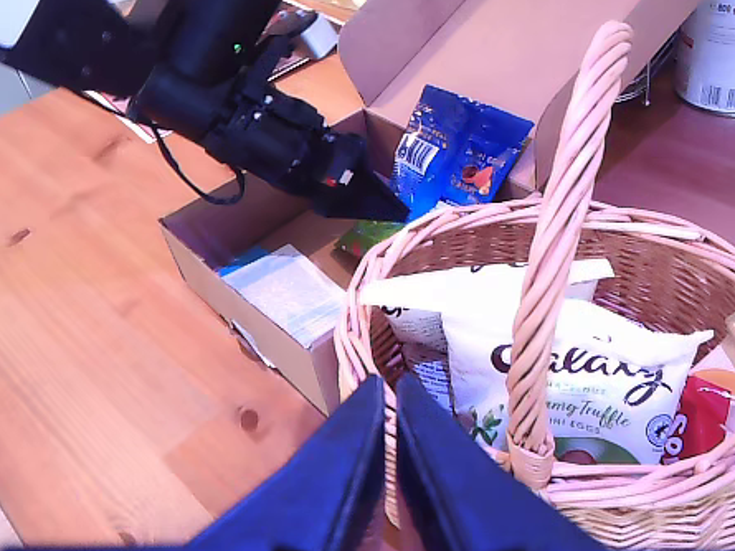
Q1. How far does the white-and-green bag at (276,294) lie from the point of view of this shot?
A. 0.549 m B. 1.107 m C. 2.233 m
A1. A. 0.549 m

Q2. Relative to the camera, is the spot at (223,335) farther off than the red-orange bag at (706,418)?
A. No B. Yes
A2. B. Yes

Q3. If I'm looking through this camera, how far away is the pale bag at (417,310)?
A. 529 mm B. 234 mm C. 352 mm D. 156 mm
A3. C. 352 mm

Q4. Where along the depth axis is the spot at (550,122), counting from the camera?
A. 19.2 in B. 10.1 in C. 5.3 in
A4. A. 19.2 in

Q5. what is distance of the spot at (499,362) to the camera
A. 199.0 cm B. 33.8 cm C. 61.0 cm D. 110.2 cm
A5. B. 33.8 cm

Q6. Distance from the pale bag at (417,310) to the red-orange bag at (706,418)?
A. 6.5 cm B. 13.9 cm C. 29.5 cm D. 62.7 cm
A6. B. 13.9 cm

